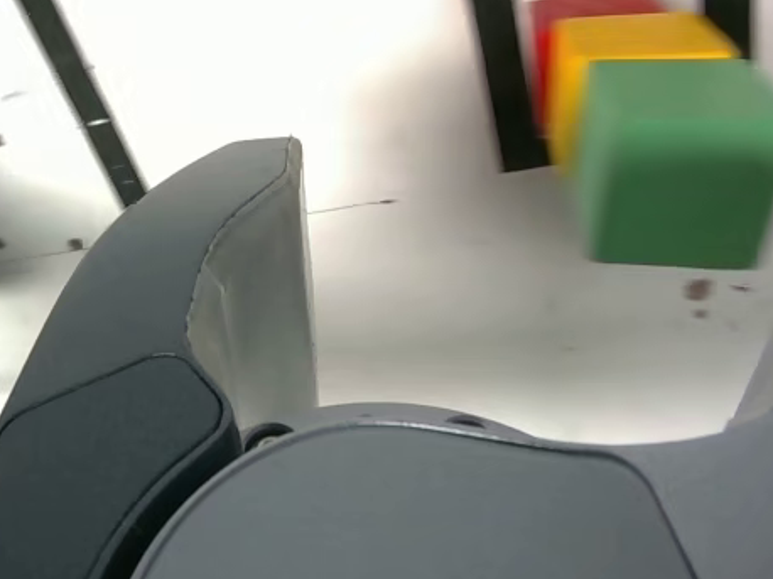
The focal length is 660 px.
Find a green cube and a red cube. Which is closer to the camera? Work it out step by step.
Green cube: at (687, 140), depth ≈ 14.6 cm
Red cube: at (623, 0), depth ≈ 22.8 cm
Compare the depths: 14.6 < 22.8
Answer: green cube
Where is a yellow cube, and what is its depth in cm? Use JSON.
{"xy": [648, 34], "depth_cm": 19.0}
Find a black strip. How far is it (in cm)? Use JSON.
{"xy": [46, 19], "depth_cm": 29.7}
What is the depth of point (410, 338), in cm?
35.0
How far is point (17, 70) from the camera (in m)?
0.31
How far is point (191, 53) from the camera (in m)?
0.29
